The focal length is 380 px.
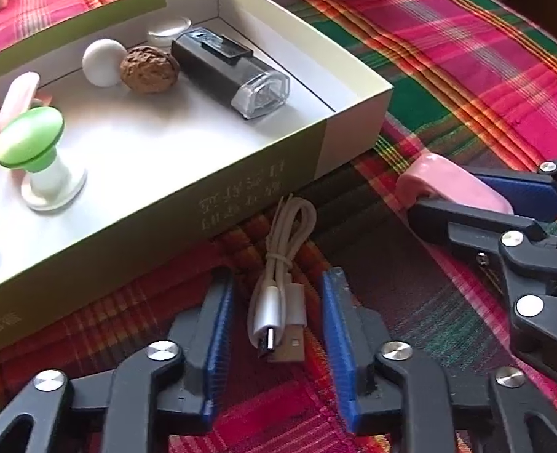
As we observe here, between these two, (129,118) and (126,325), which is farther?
(129,118)

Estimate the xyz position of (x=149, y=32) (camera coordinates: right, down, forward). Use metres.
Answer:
(-0.072, -0.105, 0.181)

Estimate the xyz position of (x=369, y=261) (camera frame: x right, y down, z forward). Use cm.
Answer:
(3.4, 1.4, 14.0)

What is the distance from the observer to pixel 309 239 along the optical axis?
0.14 m

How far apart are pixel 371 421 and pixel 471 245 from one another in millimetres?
71

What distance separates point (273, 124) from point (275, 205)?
1.78 inches

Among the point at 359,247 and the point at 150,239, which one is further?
the point at 359,247

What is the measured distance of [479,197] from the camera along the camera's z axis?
12.9 cm

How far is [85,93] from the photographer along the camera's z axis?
180mm

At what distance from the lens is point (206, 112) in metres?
0.17

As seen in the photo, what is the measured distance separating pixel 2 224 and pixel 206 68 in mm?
121

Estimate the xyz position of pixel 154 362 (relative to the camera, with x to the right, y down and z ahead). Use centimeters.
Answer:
(-2.8, 3.1, 7.8)

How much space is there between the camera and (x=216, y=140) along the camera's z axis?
166mm

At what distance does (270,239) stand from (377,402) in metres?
0.07

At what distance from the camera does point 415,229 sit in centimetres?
14.4

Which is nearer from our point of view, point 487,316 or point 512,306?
point 512,306

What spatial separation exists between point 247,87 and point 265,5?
0.197 feet

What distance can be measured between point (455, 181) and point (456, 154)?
0.05 meters

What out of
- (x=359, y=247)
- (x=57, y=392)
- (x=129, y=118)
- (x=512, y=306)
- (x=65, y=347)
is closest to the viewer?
(x=57, y=392)

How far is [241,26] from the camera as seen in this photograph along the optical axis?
20.7 cm

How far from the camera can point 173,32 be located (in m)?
0.18

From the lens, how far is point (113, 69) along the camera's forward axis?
172 mm

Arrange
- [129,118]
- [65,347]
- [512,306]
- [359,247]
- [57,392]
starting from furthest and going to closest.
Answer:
1. [129,118]
2. [359,247]
3. [65,347]
4. [512,306]
5. [57,392]
